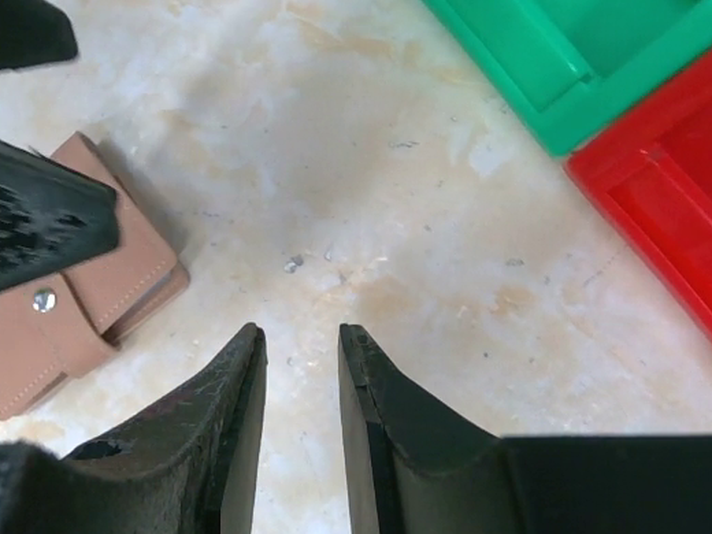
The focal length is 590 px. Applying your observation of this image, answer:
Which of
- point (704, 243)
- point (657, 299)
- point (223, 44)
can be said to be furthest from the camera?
point (223, 44)

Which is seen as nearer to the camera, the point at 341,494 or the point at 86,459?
the point at 86,459

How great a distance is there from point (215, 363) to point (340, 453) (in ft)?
0.453

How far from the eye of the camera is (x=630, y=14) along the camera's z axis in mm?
218

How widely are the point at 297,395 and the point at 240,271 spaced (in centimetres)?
5.5

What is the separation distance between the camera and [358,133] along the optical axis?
23.5 centimetres

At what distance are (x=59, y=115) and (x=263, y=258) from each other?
0.114m

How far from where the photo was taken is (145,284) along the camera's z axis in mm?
229

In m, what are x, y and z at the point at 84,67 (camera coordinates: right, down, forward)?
(-0.120, -0.088, 0.251)

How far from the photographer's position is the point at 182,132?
0.804 ft

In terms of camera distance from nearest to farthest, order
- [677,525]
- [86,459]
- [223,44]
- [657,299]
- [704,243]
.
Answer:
1. [677,525]
2. [86,459]
3. [704,243]
4. [657,299]
5. [223,44]

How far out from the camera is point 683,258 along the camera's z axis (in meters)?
0.184

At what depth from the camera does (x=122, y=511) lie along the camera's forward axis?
0.045 metres

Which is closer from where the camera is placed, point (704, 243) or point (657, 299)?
point (704, 243)

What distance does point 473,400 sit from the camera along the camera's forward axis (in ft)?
0.756

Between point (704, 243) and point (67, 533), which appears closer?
point (67, 533)

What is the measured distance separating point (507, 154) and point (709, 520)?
0.206 m

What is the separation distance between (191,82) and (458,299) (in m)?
0.142

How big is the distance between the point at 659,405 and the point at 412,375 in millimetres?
89

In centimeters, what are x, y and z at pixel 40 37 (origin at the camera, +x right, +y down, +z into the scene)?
(-8.6, -6.2, 15.3)

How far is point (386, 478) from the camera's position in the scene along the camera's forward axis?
0.235 feet

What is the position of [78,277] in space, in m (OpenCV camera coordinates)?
(-0.111, 0.004, 0.230)

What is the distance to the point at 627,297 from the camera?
0.729ft
